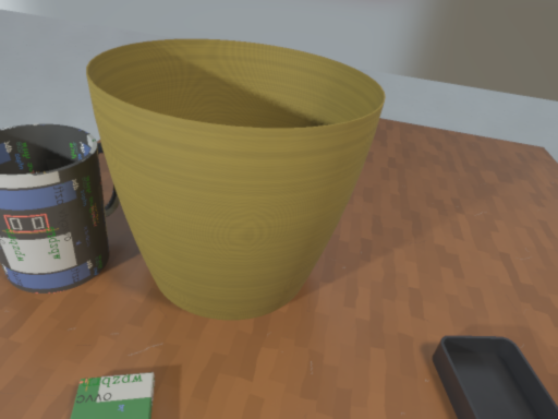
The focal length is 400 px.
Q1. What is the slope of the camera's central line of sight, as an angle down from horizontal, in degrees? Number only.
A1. 34

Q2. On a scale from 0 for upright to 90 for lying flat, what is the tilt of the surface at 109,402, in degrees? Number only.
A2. 90

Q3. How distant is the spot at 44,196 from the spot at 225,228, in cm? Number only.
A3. 14.4

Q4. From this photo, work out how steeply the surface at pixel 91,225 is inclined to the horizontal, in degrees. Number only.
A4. 88

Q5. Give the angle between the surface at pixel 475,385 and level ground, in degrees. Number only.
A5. 0

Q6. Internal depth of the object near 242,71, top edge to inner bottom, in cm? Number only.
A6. 18.2

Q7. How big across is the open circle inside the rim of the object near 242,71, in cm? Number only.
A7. 21.2

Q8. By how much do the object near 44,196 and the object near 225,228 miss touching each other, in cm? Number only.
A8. 1.3

